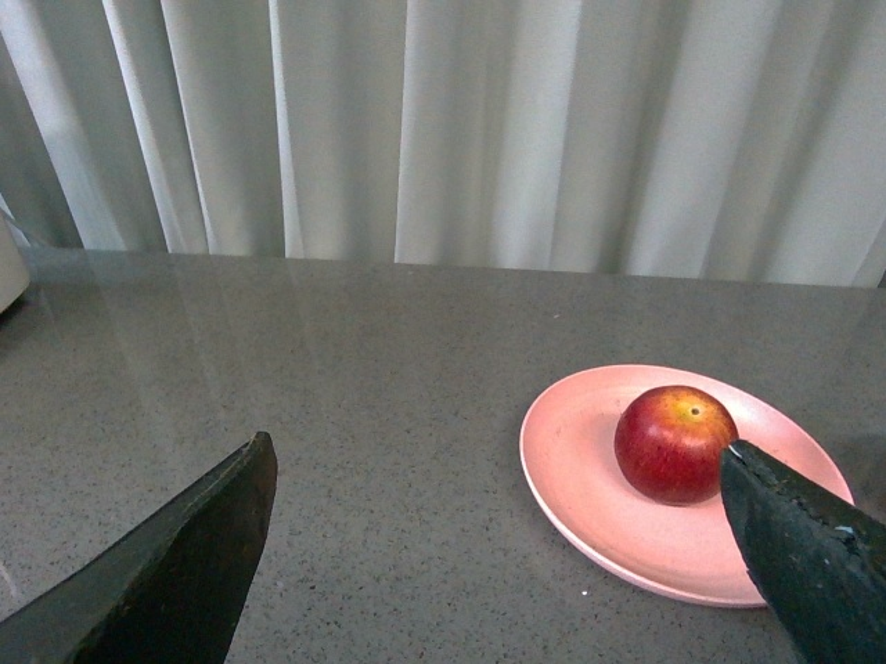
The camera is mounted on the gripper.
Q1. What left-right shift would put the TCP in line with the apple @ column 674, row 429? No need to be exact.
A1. 6 inches right.

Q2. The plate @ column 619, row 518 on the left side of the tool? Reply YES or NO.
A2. NO.

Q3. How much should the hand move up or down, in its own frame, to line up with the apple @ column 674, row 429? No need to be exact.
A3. 6 inches down.

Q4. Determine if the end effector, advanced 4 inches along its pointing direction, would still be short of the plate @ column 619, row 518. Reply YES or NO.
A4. YES.

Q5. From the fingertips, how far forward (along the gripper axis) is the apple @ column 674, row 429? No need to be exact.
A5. 8 inches.

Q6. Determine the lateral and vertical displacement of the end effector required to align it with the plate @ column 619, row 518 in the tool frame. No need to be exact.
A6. 4 inches right; 9 inches down.

